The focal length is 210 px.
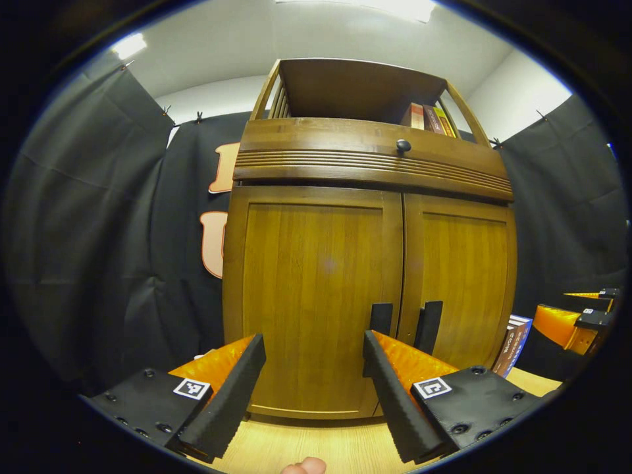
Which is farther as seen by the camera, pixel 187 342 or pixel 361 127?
pixel 187 342

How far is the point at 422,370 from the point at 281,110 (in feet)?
2.64

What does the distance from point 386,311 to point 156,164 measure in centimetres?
120.4

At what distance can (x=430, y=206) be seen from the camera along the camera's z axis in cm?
32.3

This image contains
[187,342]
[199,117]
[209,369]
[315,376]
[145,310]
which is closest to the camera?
[209,369]

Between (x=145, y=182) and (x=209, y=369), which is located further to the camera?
(x=145, y=182)

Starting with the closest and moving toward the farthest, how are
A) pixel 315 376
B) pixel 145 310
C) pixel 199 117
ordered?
pixel 315 376, pixel 145 310, pixel 199 117

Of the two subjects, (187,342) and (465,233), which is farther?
(187,342)

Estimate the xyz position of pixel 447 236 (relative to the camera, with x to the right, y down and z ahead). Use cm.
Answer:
(23.7, -0.2, 32.6)

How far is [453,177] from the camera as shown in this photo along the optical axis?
12.44 inches

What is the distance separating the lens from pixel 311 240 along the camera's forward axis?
1.075 ft

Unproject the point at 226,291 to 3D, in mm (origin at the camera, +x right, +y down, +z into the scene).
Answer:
(-149, 102, 316)

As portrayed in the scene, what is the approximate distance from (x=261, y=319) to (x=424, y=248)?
30.1cm

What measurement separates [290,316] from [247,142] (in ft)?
1.17

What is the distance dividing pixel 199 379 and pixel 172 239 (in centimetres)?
99.8

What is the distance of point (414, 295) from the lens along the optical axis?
307mm

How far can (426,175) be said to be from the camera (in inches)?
12.60

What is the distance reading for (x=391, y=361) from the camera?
0.10 m

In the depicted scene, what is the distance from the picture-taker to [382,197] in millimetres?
328

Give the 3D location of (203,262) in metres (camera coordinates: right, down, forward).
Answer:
(-0.531, 0.134, 0.885)

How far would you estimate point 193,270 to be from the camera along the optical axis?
88.4 centimetres

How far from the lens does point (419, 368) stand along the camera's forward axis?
84 mm

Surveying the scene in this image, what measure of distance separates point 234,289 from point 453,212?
16.22 inches
